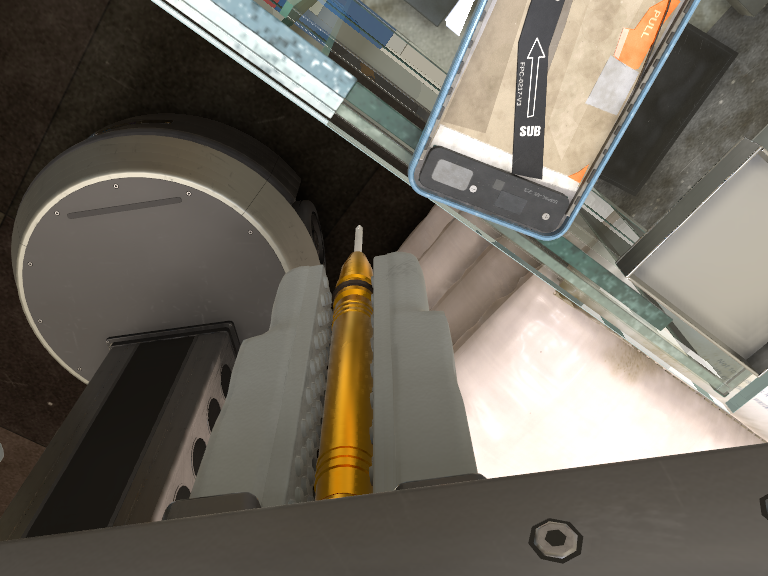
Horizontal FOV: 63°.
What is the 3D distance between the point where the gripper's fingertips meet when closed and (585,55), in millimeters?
143

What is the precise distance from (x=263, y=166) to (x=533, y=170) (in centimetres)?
87.4

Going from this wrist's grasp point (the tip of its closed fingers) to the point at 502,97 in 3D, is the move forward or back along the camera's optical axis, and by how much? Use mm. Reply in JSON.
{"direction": "forward", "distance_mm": 85}

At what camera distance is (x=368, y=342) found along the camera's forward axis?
0.418 feet

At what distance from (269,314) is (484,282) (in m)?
0.414

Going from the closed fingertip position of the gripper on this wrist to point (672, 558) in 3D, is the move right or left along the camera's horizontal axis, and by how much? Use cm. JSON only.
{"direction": "right", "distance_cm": 3.1}

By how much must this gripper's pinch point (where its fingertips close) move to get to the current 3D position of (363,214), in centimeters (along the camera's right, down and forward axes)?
(-3.5, -15.2, 112.8)

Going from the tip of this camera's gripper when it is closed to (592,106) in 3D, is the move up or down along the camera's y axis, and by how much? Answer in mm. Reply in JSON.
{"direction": "up", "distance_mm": 71}

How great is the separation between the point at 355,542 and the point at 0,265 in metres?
1.503

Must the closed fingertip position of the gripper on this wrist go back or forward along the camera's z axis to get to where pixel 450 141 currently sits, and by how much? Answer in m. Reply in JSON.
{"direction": "forward", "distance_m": 0.093}

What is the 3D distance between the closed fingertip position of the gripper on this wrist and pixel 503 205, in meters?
0.122

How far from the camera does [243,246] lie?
40.65 inches

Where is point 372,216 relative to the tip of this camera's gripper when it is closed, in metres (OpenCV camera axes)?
(-0.017, -0.148, 1.130)

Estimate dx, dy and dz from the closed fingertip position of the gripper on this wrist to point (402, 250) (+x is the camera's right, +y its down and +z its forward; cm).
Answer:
(4.3, -7.5, 106.7)

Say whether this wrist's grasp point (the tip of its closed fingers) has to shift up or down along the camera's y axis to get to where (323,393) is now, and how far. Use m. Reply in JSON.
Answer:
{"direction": "down", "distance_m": 0.019}

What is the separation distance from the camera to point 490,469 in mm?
768

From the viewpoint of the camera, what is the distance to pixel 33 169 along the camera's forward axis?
4.023 feet

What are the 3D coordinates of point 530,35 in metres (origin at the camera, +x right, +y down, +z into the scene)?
(0.053, -0.091, 0.227)

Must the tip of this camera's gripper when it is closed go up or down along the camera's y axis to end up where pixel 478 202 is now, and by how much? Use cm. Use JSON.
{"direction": "up", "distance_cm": 3.7}

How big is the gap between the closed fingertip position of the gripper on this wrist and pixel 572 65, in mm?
139
